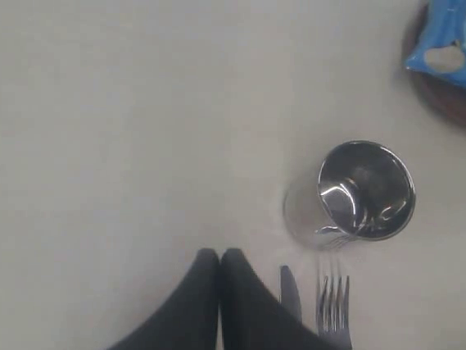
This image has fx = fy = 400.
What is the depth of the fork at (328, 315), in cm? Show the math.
True size ≈ 2.6 cm
Edges: (316, 316), (348, 315)
Size in the image = √((348 − 316)² + (316 − 315)²) = 32 px
Distance from the camera = focal length × true size / size in the image = 400 × 2.6 / 32 = 32.5 cm
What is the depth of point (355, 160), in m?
0.291
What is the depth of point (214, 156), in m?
0.343
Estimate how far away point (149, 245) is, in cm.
31.3
